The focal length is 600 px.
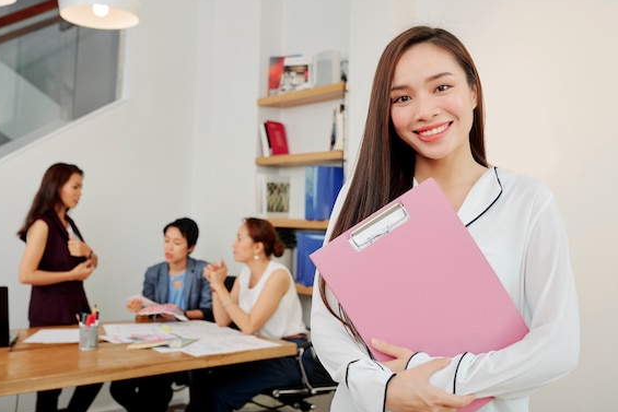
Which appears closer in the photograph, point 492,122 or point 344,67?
point 492,122

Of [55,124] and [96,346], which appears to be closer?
[96,346]

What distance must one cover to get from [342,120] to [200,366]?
1980 millimetres

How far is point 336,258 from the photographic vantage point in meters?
1.09

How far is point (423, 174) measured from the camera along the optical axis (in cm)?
127

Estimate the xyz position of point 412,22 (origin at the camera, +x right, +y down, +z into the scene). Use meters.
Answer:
(0.61, -1.08, 3.51)

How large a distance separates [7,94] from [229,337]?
269 centimetres

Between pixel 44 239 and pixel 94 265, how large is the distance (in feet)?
1.07

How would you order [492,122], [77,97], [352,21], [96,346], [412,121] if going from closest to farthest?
[412,121]
[96,346]
[492,122]
[352,21]
[77,97]

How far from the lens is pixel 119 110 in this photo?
15.0ft

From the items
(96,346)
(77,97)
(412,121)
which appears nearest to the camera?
(412,121)

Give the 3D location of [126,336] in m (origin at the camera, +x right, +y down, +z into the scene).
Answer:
(-0.88, 0.63, 2.85)

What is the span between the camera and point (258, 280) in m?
3.47

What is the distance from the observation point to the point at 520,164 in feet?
9.82

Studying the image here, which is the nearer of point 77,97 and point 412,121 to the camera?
point 412,121

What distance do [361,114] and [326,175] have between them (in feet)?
1.61

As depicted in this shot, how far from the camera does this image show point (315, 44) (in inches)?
174

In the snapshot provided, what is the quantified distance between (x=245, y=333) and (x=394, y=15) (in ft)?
6.55

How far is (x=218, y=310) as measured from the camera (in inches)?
134

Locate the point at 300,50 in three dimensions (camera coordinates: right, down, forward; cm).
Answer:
(-7, -119, 455)

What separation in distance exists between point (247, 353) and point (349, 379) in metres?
1.67

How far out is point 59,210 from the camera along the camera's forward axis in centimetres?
351

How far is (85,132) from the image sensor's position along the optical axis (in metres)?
4.37
